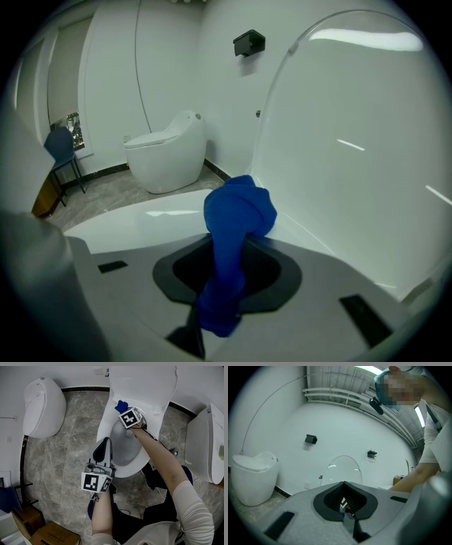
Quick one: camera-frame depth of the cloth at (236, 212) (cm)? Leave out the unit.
9.3
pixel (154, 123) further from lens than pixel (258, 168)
yes
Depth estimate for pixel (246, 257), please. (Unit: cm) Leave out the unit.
8.2
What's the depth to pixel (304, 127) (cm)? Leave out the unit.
12.7
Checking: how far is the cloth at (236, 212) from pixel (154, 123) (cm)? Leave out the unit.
155.0
